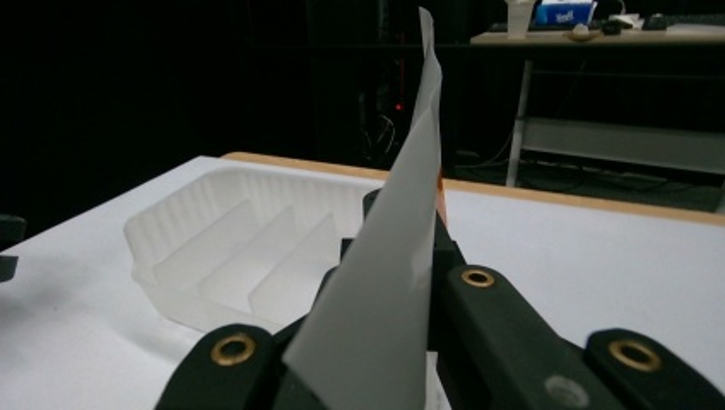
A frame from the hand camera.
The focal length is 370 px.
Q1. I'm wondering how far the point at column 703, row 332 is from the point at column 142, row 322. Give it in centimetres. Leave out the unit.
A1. 46.7

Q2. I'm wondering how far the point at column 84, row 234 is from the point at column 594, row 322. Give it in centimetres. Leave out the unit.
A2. 58.0

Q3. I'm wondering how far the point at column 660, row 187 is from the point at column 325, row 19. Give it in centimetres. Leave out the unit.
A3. 172.4

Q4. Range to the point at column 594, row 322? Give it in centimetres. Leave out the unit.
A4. 30.0

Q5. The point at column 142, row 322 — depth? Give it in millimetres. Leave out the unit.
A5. 338

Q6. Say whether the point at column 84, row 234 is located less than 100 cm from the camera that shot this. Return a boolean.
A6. true

